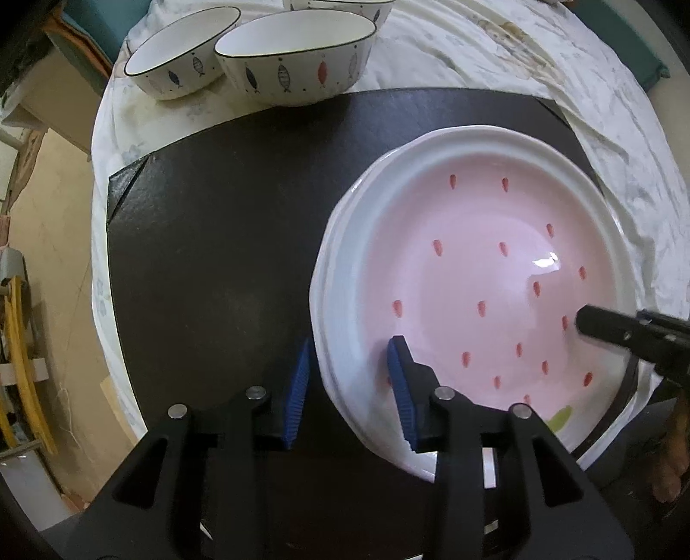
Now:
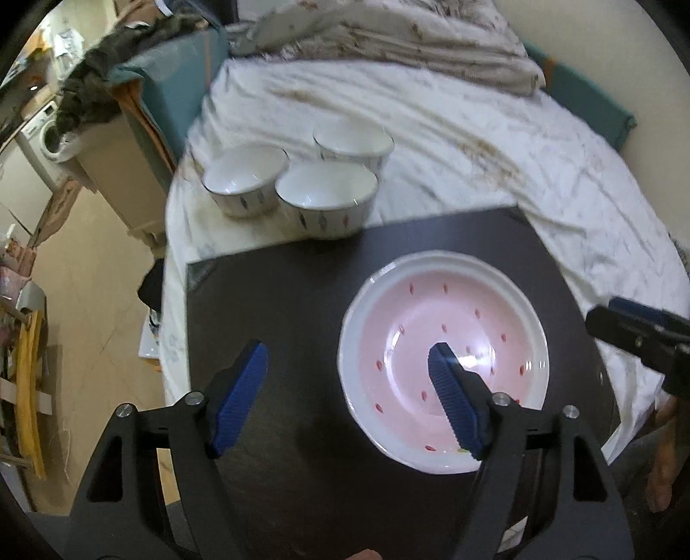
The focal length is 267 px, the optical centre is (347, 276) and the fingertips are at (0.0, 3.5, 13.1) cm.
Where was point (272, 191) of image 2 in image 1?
[212, 53]
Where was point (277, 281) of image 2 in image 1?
[220, 175]
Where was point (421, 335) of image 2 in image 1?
[469, 259]
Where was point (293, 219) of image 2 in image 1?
[241, 82]
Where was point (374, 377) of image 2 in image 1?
[387, 327]
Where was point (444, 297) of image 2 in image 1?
[505, 199]
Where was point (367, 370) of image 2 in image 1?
[374, 316]
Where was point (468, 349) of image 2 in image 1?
[536, 288]
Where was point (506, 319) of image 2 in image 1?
[588, 244]
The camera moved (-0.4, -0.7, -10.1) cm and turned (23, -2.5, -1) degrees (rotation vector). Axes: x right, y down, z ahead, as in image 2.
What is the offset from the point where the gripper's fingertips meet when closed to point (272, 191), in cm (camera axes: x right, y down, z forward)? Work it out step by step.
Same point in image 1: (212, 53)
Lens distortion: too large to triangulate
Depth by eye: about 29.0 cm
Right of the camera: about -8.6 cm
Down from the camera: about -9.9 cm
Offset = (right, down, depth) - fingertips = (-8.6, -9.9, 29.0) - (0.0, 3.5, 13.1) = (-8.6, -13.4, 15.9) cm
If I closed now, would that point be between the fingertips? no
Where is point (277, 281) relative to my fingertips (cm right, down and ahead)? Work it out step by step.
Same point in image 1: (220, 175)
Lens distortion: too large to triangulate
Depth by eye: about 27.5 cm
Right of the camera: about -7.4 cm
Down from the camera: about 0.5 cm
Offset = (right, down, depth) - fingertips = (-7.4, 0.5, 27.5) - (0.0, 3.5, 13.1) = (-7.4, -3.0, 14.4) cm
If I closed now, would that point be between the fingertips? no
